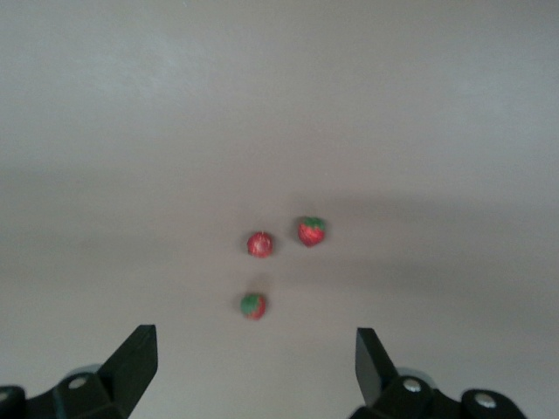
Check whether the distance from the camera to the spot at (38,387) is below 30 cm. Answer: no
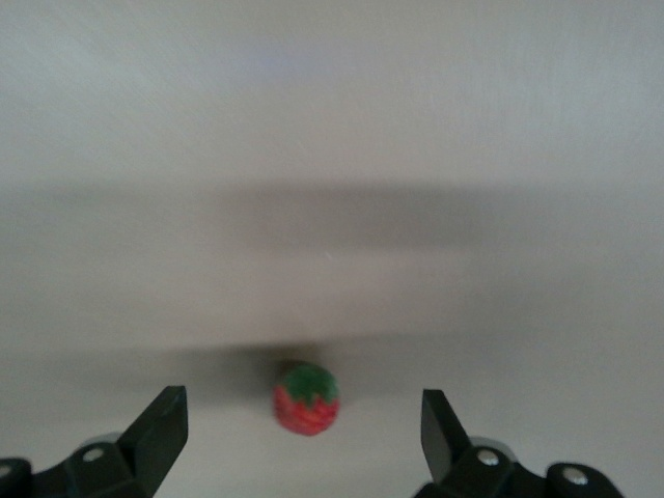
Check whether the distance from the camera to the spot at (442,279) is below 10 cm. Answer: no
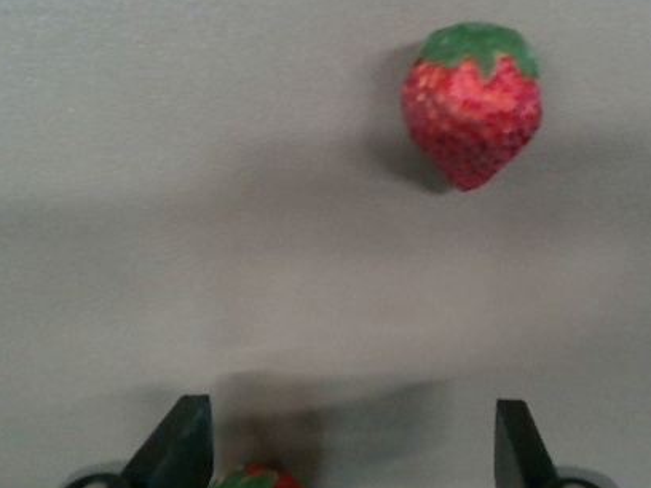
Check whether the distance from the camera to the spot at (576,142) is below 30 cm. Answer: yes
